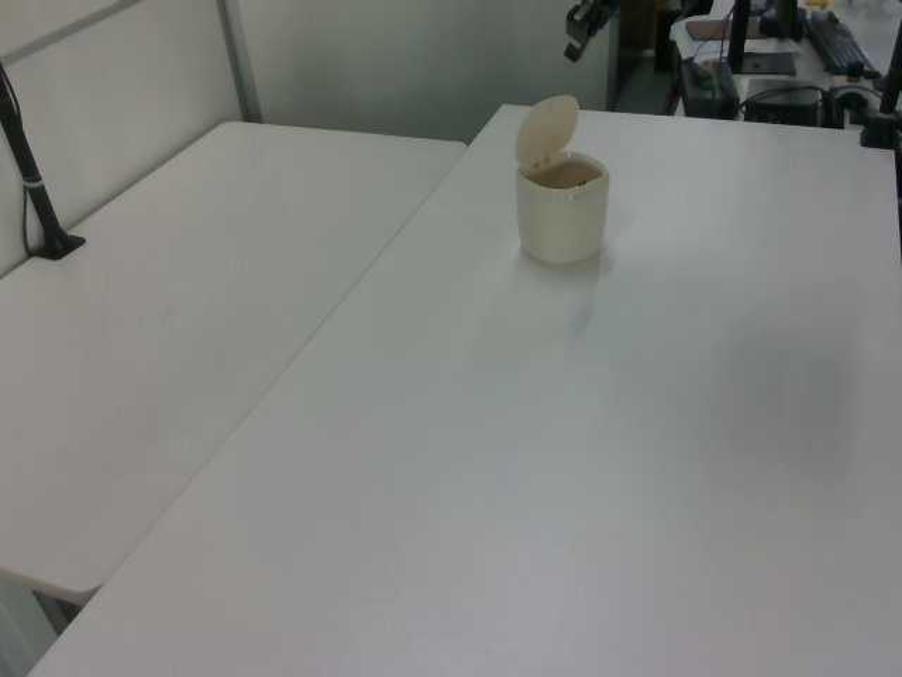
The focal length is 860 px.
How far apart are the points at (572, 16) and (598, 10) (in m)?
0.040
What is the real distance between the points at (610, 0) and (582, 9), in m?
0.058
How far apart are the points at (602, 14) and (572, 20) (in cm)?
4.7
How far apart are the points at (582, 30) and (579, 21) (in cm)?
1.8
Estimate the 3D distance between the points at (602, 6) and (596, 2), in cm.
2.3
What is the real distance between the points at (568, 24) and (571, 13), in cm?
2.3
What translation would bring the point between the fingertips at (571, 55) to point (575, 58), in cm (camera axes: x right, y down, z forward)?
0.5, 0.7, -1.0
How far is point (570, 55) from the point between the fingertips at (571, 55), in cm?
1.6
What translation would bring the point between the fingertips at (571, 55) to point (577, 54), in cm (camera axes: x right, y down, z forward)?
0.6, 0.3, -1.5
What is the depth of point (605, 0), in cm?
111.8
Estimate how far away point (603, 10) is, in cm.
112.4
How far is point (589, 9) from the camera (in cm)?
111.1
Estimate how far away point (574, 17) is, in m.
1.109
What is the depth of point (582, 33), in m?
1.132
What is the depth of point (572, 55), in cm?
119.7
